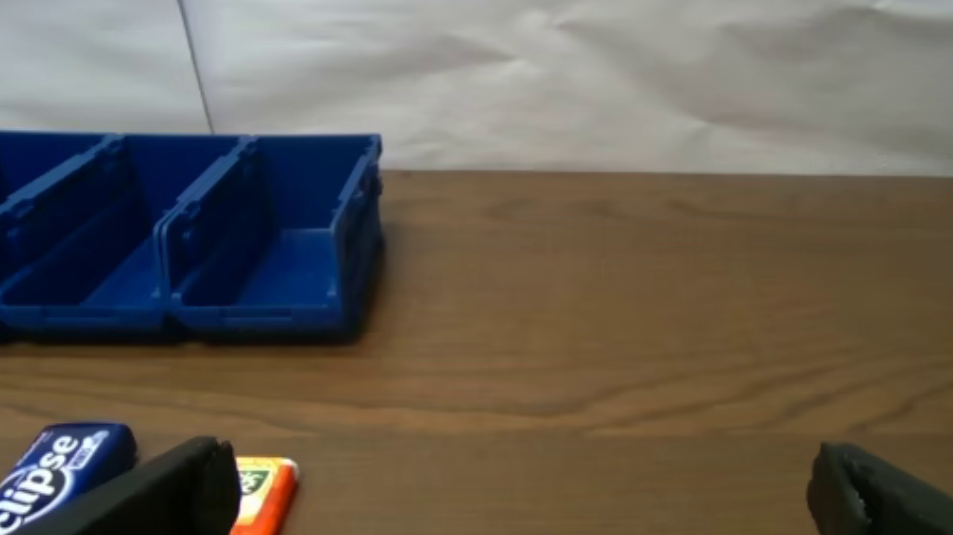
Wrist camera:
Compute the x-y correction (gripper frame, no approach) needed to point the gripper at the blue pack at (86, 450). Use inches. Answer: Left by 7.9in, down by 5.2in
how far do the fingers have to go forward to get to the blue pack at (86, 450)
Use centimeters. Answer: 12.3cm
